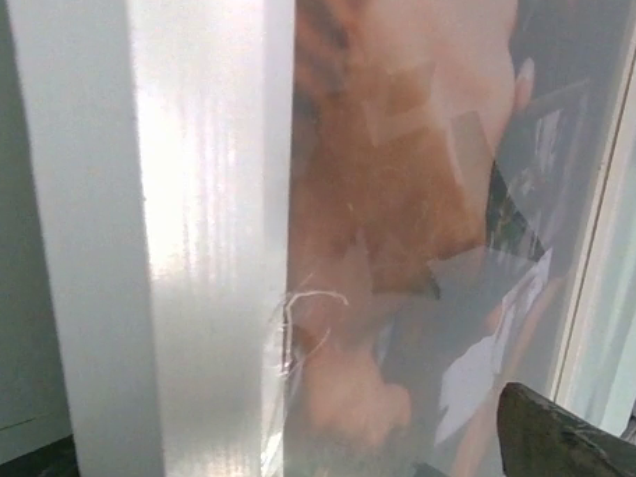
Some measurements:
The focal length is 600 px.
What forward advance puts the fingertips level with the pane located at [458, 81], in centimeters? Around 11.2 cm.
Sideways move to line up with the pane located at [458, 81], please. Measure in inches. Right 1.7 in.
